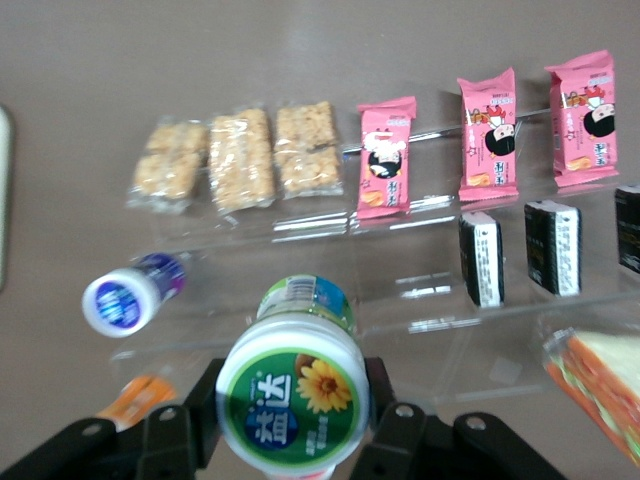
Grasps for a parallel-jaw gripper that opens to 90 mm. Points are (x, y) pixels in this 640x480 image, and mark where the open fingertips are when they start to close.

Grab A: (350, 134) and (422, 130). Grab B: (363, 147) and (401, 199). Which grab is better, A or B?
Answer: A

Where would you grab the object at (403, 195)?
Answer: [[351, 163], [413, 163]]

